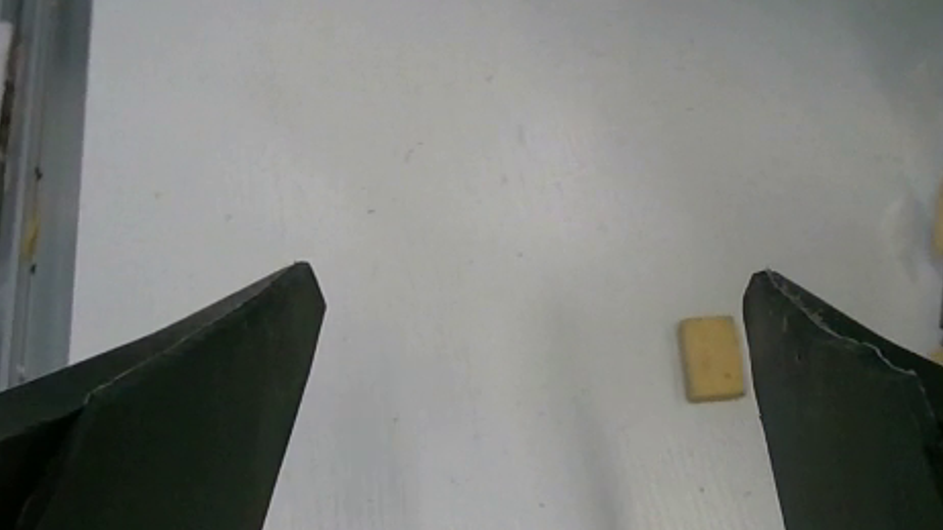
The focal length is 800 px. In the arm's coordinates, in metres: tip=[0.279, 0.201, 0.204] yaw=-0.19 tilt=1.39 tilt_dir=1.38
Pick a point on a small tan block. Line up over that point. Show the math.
Small tan block: pixel (711, 341)
Spot straight below the gripper: (544, 474)
Offset right in the picture ≈ 0.066 m
Offset up in the picture ≈ 0.049 m
Picture right, in the arm's axes = (cos(yaw), sin(yaw)) = (cos(-0.19), sin(-0.19)) = (0.982, -0.189)
Picture up, in the arm's axes = (-sin(yaw), cos(yaw)) = (0.189, 0.982)
Move = offset right * picture right + offset up * picture up = 0.066 * (0.982, -0.189) + 0.049 * (0.189, 0.982) = (0.074, 0.036) m
New position = tip + move = (0.279, 0.201) + (0.074, 0.036) = (0.353, 0.237) m
Distance to move = sqrt(0.074^2 + 0.036^2) = 0.082 m
Lined up before moving (within 0.02 m)? 0.082 >= 0.02, so no
